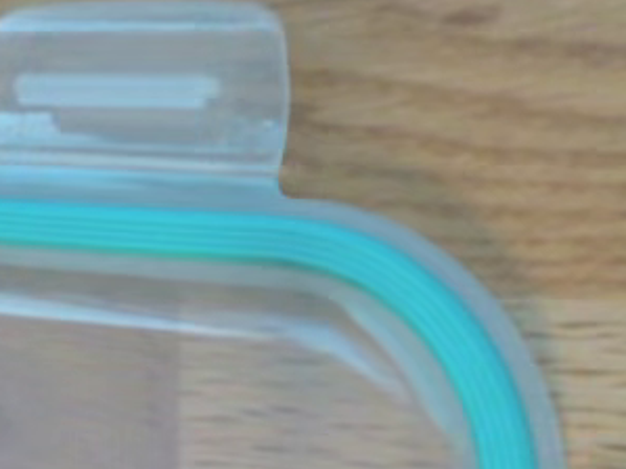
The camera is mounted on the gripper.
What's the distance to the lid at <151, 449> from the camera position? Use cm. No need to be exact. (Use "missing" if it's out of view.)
approx. 18 cm
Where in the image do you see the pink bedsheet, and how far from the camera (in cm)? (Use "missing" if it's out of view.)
missing
